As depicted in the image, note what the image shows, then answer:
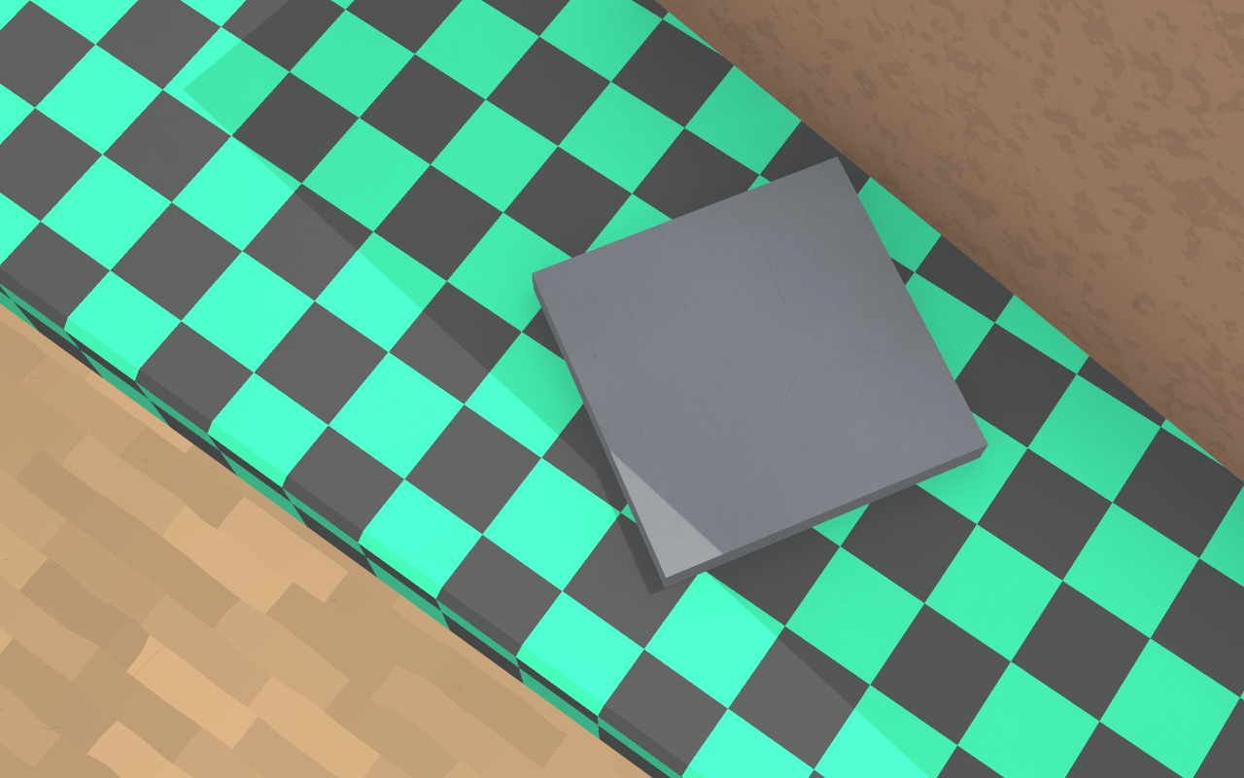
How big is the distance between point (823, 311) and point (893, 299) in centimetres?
1.3

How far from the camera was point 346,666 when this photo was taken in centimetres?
107.4

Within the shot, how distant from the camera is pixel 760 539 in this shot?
0.951 feet

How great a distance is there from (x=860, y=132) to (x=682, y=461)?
0.236 ft

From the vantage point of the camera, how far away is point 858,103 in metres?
0.305

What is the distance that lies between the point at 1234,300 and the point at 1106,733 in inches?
3.05

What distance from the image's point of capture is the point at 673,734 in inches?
11.23

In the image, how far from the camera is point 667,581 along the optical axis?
29.0 cm

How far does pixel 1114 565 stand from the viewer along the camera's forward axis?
296 millimetres

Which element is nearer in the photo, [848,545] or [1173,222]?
[1173,222]

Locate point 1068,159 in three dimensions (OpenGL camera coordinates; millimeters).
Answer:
(72, 37, -268)

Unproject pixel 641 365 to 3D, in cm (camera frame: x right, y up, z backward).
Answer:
(0.4, 0.4, -30.1)

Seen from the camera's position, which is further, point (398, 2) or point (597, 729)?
point (398, 2)

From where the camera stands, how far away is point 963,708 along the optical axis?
0.287m

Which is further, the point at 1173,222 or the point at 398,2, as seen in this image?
the point at 398,2

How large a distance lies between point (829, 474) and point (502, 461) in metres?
0.059

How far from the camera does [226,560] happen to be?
1.098 m
